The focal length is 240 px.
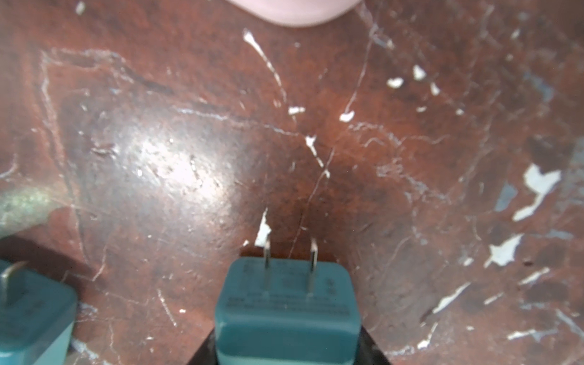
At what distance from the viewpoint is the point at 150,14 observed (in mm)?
63

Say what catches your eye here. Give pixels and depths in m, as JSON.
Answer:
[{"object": "teal plug", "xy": [285, 306], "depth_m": 0.066}]

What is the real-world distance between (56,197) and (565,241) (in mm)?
173

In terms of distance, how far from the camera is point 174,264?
0.291 feet

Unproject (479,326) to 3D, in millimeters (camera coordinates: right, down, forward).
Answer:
(75, 54, 96)

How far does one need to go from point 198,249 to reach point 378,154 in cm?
6.8

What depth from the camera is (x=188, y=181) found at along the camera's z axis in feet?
0.26

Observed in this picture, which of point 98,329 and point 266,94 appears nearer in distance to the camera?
point 266,94

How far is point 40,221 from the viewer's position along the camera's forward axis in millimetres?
84

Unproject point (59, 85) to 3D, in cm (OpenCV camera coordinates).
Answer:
(-6.7, -2.6, 6.9)

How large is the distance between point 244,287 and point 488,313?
9.5cm

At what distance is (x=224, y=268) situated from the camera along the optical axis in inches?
3.49

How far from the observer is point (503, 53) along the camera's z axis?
65 mm

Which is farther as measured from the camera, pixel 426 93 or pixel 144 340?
pixel 144 340

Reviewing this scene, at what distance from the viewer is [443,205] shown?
3.12 inches

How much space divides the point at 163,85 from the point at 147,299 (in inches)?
3.07

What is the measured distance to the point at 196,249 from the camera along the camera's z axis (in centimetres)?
8.6
